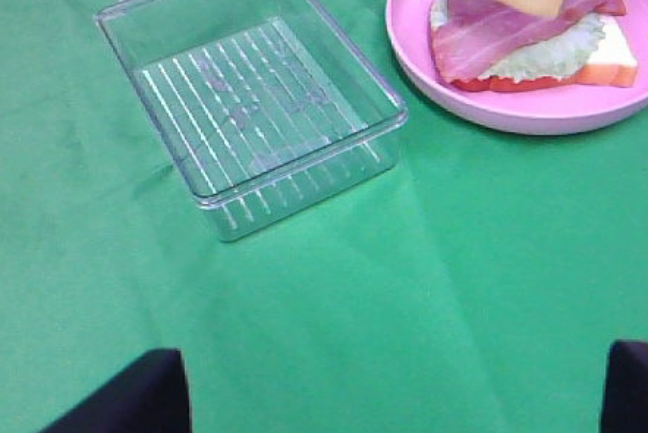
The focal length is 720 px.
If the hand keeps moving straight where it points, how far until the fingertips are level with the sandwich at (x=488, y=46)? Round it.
39 cm or so.
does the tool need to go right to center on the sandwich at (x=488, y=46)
Yep
